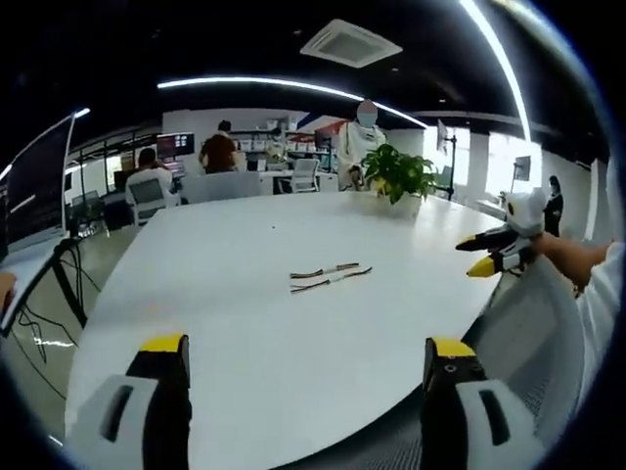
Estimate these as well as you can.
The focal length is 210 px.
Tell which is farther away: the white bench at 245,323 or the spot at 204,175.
As for the white bench at 245,323 and the spot at 204,175, the farther away is the spot at 204,175.
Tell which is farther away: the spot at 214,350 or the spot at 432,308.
As for the spot at 214,350 and the spot at 432,308, the farther away is the spot at 432,308.
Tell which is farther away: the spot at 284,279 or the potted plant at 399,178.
As for the spot at 284,279 and the potted plant at 399,178, the farther away is the potted plant at 399,178.
